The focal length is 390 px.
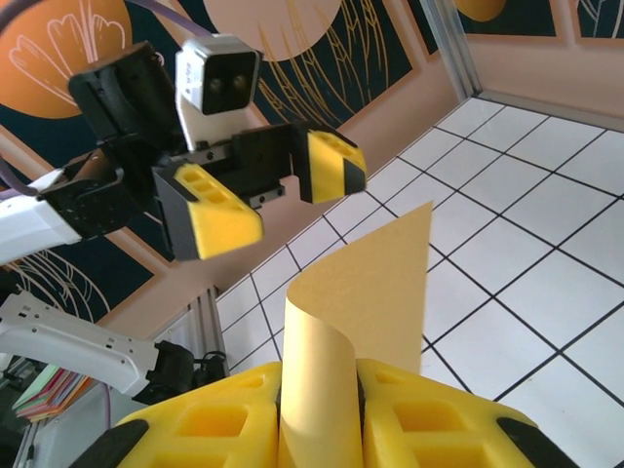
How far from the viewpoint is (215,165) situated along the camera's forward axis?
0.280m

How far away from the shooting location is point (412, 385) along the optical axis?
0.244 feet

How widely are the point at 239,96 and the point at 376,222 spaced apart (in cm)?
48.3

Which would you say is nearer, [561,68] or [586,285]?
[586,285]

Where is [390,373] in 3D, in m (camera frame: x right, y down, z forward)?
(0.016, 0.028, 0.080)

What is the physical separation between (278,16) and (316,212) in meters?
0.385

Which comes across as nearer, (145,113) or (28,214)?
(145,113)

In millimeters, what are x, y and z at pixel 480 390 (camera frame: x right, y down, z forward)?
(186, 168, 423)

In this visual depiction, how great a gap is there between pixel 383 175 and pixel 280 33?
1.099 ft

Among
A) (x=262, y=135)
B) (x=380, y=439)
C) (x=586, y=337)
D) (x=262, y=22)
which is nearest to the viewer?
(x=380, y=439)

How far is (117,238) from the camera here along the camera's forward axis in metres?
0.773

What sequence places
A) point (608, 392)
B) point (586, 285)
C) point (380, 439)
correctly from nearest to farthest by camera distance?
point (380, 439) < point (608, 392) < point (586, 285)

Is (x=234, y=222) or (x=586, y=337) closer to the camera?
(x=234, y=222)

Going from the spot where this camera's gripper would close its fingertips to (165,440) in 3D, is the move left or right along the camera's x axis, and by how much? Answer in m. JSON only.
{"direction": "left", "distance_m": 0.025}

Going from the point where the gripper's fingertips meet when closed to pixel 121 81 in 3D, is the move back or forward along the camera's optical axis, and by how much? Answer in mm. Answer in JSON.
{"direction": "forward", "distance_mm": 184}

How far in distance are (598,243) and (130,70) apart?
20.58 inches

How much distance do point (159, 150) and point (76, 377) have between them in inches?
32.54

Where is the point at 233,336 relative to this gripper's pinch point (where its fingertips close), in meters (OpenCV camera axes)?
(-0.150, 0.152, 0.635)

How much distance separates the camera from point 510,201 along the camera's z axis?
57.0cm

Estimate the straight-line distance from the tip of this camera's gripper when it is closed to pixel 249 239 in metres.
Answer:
0.131

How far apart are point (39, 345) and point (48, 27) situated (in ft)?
1.554

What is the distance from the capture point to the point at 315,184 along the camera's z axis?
305mm

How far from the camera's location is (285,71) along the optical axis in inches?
28.61

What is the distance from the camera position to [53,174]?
0.371 m

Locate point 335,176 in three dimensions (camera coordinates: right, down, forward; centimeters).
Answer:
(1.8, -4.5, 28.7)

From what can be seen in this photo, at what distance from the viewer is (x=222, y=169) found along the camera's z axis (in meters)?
0.285

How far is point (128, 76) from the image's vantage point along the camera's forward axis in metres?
0.279
